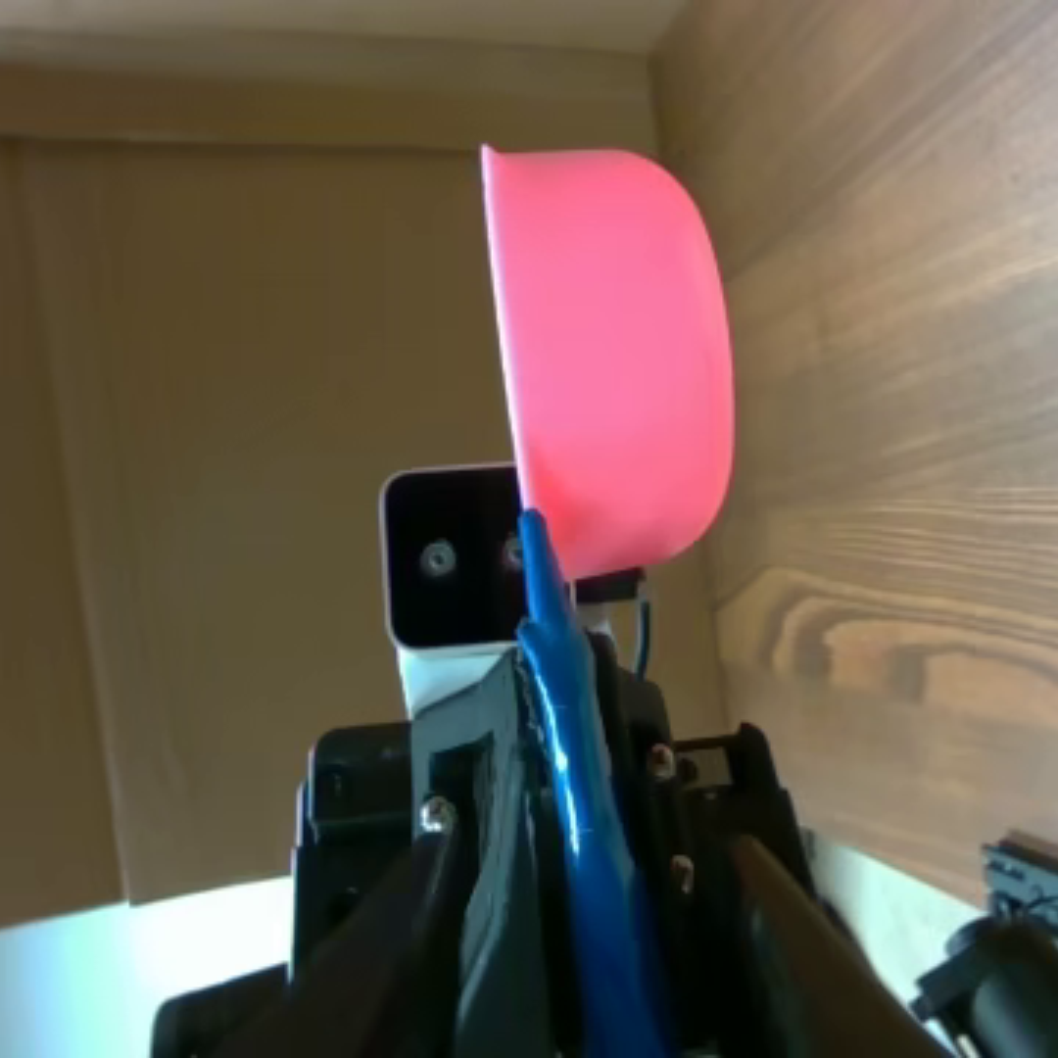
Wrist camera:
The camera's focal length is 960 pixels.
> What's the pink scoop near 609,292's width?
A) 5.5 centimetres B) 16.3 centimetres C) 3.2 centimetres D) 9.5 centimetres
C) 3.2 centimetres
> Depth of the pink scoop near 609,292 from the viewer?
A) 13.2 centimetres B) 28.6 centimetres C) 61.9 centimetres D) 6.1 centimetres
A) 13.2 centimetres
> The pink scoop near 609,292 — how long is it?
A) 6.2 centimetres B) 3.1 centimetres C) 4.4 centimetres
A) 6.2 centimetres
